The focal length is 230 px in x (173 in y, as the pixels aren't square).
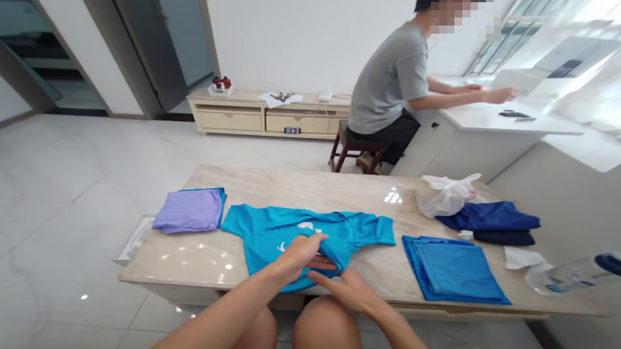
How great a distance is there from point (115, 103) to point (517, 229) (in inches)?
133.32

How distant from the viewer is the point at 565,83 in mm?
2179

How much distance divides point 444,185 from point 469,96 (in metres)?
0.647

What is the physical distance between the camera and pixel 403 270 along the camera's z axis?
656mm

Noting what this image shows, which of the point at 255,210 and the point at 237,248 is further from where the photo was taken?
the point at 255,210

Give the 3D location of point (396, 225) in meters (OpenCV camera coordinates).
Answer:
(0.305, 0.247, 0.830)

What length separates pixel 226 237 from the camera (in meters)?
0.676

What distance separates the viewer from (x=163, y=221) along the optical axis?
66.5cm

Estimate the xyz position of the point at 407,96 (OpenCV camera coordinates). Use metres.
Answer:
(0.432, -0.459, 1.229)

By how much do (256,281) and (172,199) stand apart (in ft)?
2.117

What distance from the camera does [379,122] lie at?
145.7 cm

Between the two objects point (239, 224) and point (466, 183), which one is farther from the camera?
point (466, 183)

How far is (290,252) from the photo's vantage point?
13.28 inches

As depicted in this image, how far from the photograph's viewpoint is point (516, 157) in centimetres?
124.4

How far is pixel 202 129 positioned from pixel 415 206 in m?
2.013

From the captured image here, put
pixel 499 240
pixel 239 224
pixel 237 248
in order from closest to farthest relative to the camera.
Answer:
pixel 237 248
pixel 239 224
pixel 499 240

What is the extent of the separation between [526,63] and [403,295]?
2.450 metres

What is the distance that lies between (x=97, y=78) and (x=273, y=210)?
2.719 metres

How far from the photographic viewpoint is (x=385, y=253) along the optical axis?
2.307 feet

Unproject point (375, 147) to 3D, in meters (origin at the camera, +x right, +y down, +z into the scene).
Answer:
(0.390, -0.205, 1.554)

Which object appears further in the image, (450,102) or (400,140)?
(400,140)

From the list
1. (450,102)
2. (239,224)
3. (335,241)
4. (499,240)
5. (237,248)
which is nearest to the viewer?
(335,241)

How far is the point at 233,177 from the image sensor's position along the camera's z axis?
3.266ft
